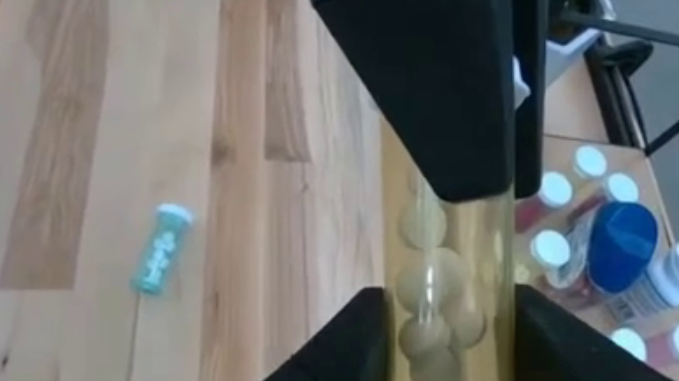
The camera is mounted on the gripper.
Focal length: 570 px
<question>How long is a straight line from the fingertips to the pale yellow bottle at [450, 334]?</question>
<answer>1.6 cm</answer>
